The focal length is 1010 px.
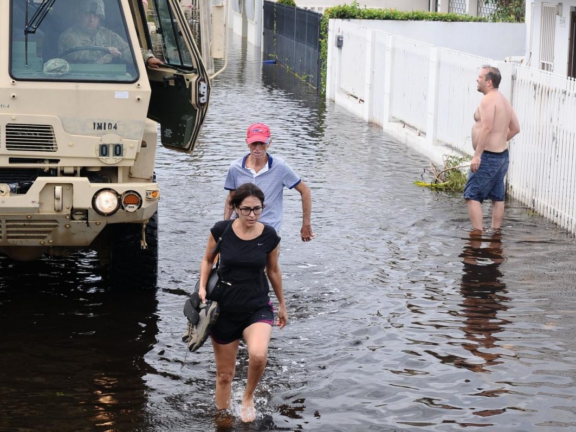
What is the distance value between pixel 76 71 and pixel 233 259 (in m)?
2.77

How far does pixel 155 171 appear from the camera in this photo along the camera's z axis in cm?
1446

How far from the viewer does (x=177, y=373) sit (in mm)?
7051

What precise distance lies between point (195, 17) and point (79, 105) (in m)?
1.99

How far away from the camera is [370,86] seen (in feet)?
65.8

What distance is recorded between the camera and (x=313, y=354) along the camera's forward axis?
7466 mm

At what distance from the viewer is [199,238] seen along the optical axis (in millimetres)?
10832

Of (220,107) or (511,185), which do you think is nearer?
(511,185)

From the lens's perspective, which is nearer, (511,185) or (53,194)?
(53,194)

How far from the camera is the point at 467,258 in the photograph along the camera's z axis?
400 inches

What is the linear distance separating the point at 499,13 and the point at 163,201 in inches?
669

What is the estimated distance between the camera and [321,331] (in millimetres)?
7997

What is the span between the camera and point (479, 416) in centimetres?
637

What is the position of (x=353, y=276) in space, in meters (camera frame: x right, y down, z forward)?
(0.61, 0.57, 9.52)

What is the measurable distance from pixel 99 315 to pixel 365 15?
17703mm

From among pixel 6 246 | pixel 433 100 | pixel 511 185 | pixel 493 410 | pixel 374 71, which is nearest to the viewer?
pixel 493 410

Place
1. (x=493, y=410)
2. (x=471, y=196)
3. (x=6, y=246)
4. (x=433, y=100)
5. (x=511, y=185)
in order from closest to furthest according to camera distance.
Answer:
(x=493, y=410)
(x=6, y=246)
(x=471, y=196)
(x=511, y=185)
(x=433, y=100)

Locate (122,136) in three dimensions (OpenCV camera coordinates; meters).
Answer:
(-1.29, -0.62, 7.90)

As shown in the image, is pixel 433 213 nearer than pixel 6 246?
No

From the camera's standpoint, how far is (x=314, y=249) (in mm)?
10540

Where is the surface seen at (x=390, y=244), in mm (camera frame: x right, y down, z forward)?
(1089, 298, 10739)

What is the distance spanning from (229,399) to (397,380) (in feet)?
4.17

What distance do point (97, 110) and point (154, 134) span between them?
64cm
